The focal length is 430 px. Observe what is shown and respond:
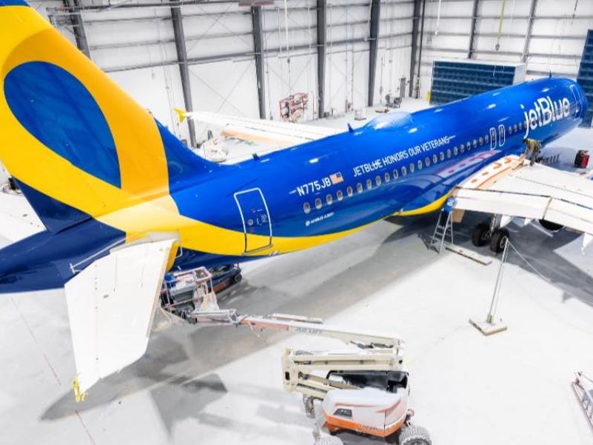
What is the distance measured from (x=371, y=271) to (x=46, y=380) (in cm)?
866

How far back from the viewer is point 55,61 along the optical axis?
6.46 metres

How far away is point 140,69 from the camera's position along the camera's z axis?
2394 cm

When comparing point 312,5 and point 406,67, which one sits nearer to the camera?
point 312,5

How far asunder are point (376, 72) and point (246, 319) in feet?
104

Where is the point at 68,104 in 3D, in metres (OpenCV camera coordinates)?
(-3.64, -1.90, 6.82)

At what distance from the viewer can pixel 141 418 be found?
852 centimetres

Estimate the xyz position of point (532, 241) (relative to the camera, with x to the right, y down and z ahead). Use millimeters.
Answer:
(7831, 622, 14312)

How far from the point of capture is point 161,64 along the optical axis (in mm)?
24535

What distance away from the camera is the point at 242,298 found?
12049mm

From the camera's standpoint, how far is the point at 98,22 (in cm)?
2196

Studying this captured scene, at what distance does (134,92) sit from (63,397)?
19168 millimetres

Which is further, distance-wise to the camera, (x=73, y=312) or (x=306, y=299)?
(x=306, y=299)

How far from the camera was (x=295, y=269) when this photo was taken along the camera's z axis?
13284mm

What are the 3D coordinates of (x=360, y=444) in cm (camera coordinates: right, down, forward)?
(114, 397, 788)

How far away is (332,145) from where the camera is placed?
11.6 m

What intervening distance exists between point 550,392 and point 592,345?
209 cm

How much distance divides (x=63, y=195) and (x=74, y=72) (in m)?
2.09

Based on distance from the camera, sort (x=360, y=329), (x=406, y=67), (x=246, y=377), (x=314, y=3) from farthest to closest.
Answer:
(x=406, y=67) > (x=314, y=3) > (x=246, y=377) > (x=360, y=329)

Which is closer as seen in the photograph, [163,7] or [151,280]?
[151,280]

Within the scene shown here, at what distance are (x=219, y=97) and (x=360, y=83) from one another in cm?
1294

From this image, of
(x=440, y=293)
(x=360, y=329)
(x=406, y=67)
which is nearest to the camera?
(x=360, y=329)

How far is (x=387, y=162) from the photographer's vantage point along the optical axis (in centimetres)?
1203
